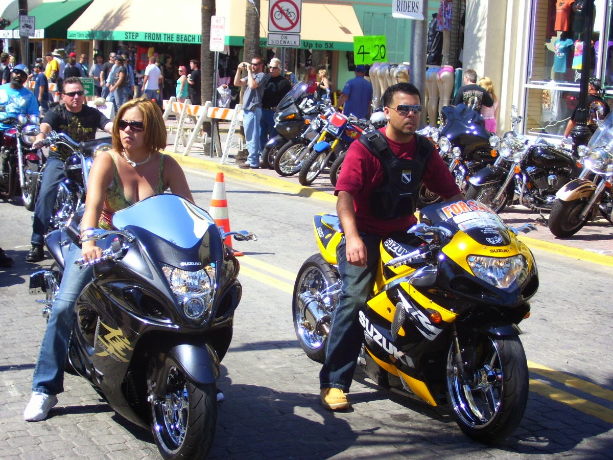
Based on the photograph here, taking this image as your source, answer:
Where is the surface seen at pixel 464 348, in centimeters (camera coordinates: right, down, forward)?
(84, 63, 445)

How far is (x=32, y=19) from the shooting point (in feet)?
85.0

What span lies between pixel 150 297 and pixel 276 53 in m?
20.1

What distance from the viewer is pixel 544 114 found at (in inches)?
677

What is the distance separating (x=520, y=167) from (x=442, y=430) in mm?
7518

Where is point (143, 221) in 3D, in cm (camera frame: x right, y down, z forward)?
(-80, -4, 409)

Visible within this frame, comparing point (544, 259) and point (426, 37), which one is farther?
point (426, 37)

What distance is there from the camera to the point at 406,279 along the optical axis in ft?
14.9

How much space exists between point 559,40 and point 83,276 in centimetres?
1424

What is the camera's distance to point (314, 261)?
569 centimetres

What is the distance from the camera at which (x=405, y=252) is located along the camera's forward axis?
15.5 feet

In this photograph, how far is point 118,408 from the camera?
4254 millimetres

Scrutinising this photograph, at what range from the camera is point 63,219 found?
7.07 m

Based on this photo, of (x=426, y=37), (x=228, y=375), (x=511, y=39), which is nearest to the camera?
(x=228, y=375)

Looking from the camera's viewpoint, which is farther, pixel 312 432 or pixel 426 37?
pixel 426 37

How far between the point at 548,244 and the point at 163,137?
6.80 metres

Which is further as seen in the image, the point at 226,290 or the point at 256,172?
the point at 256,172

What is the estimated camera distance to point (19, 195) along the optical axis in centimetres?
1260

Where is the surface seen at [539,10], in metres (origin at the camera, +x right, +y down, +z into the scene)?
(4.74, -4.47, 17.03)

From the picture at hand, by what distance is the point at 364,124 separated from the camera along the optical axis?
14.2 metres

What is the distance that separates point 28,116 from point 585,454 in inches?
354

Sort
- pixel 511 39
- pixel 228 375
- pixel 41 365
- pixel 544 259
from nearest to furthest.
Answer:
pixel 41 365 < pixel 228 375 < pixel 544 259 < pixel 511 39

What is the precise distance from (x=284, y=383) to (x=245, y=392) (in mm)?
310
